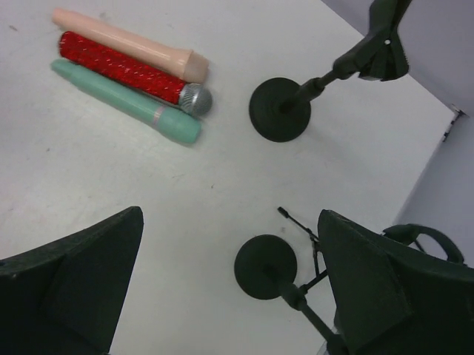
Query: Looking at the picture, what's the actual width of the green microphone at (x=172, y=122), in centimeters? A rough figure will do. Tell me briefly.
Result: Measured across, the green microphone at (x=172, y=122) comes to 4 cm.
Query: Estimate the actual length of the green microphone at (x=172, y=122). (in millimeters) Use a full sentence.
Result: Judging from the image, the green microphone at (x=172, y=122) is about 237 mm long.
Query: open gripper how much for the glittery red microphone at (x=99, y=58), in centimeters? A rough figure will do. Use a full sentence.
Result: Measured across, the glittery red microphone at (x=99, y=58) comes to 4 cm.
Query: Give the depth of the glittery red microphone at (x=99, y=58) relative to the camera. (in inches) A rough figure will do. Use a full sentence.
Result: From where the picture was taken, the glittery red microphone at (x=99, y=58) is about 17 in away.
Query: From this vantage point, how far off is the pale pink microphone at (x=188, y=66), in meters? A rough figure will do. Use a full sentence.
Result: In this image, the depth of the pale pink microphone at (x=188, y=66) is roughly 0.43 m.
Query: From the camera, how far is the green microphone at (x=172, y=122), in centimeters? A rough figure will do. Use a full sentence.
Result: The distance between the lens and the green microphone at (x=172, y=122) is 43 cm.
